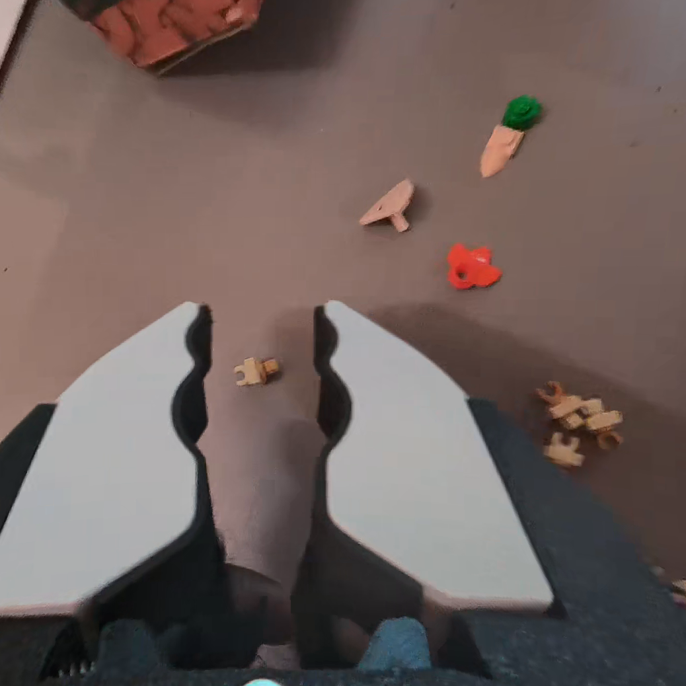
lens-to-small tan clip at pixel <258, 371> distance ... 16 cm
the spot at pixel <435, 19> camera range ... 19 cm
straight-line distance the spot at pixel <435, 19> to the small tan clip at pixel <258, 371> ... 14 cm
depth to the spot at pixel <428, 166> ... 18 cm
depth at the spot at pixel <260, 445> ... 16 cm
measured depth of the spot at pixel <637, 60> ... 18 cm
